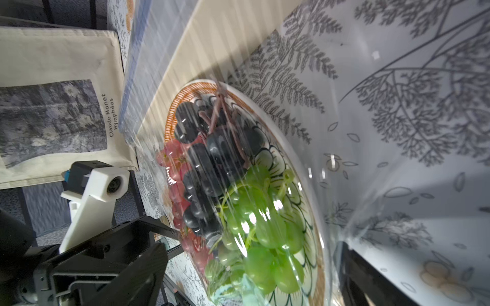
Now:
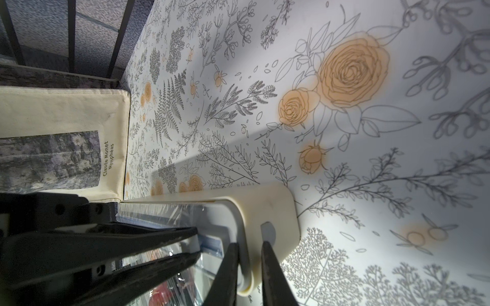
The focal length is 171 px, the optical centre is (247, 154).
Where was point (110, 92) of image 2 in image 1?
[94, 34]
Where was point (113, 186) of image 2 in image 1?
[124, 151]
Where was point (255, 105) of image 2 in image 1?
out of view
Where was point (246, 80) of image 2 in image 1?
out of view
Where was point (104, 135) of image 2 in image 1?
[99, 85]
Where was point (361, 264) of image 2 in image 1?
out of view
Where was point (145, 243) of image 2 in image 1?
moved
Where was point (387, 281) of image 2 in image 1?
out of view
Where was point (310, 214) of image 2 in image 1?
out of view
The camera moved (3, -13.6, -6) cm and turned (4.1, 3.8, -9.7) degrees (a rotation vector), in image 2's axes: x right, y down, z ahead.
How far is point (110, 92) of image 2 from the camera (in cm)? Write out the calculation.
Same point in image 1: (94, 34)
Lens distortion: small, but non-square pixels can throw off triangulation
Depth ≈ 44.7 cm
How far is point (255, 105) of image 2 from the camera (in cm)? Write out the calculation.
Same point in image 1: out of view, so can't triangulate
Depth ≈ 16.1 cm
